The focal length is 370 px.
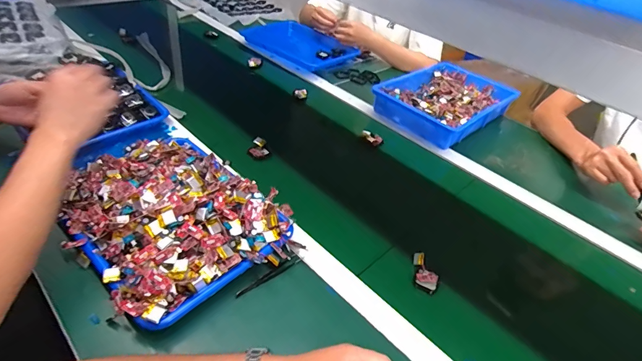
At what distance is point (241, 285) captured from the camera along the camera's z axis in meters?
0.518

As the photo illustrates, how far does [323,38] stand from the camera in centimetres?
127.3

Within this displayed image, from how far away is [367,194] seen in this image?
956 mm

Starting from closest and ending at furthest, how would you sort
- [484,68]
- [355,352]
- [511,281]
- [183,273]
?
[355,352]
[183,273]
[511,281]
[484,68]

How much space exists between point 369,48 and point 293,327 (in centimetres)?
89.1

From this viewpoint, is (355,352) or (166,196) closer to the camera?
(355,352)

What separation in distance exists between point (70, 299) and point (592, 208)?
0.968 meters

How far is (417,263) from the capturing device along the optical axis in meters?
0.583

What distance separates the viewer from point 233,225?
53.0cm

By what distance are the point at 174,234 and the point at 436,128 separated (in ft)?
1.940

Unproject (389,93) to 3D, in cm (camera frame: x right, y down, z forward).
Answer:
(16.8, -21.4, 92.2)

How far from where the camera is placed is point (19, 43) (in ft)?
2.716

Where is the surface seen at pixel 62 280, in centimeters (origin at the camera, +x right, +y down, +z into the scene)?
(-37.1, 14.4, 53.7)

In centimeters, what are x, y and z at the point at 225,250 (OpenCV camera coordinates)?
(-12.9, 9.4, 50.7)

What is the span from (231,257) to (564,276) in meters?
0.923

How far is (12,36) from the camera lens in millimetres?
833

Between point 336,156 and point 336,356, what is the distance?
1418 mm

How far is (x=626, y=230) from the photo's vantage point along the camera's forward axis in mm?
745

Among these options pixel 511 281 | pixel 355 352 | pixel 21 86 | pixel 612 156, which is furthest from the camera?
pixel 511 281

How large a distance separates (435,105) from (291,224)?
0.581 meters

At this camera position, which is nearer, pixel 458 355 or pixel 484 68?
pixel 458 355

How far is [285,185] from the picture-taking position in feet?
2.889

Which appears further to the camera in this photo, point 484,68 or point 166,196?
point 484,68
